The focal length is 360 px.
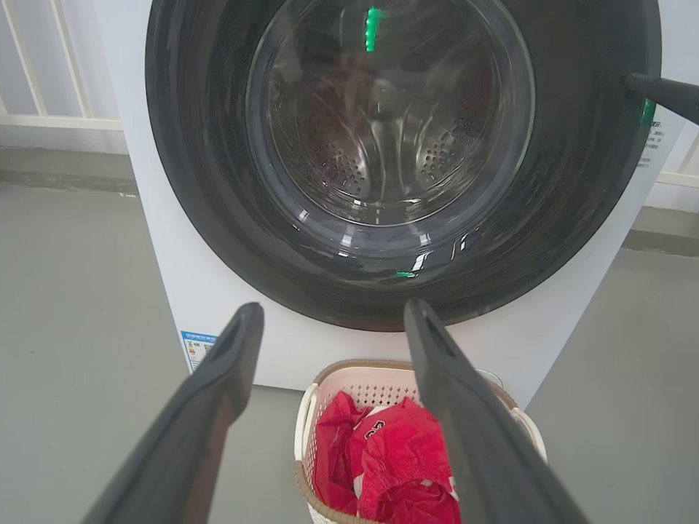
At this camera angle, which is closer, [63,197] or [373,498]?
[373,498]

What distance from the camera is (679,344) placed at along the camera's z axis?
881mm

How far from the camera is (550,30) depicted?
33.9cm

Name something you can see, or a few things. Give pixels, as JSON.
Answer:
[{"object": "washing machine door", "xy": [196, 145]}]

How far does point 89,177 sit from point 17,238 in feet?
1.138

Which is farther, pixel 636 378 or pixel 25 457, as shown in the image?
pixel 636 378

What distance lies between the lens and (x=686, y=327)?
94.2 centimetres

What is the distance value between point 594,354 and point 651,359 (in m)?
0.144

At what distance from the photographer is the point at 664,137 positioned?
345mm

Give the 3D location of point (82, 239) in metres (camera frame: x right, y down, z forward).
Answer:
(-0.731, -0.062, 0.928)

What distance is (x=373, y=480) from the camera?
0.425 metres

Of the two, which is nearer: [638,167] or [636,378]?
[638,167]

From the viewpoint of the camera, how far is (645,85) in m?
0.310

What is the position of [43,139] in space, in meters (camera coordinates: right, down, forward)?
(-1.194, -0.482, 1.311)

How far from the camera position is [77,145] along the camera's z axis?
132.9 centimetres

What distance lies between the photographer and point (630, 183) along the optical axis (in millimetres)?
374

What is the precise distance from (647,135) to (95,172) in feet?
4.839

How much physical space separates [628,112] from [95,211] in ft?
4.160
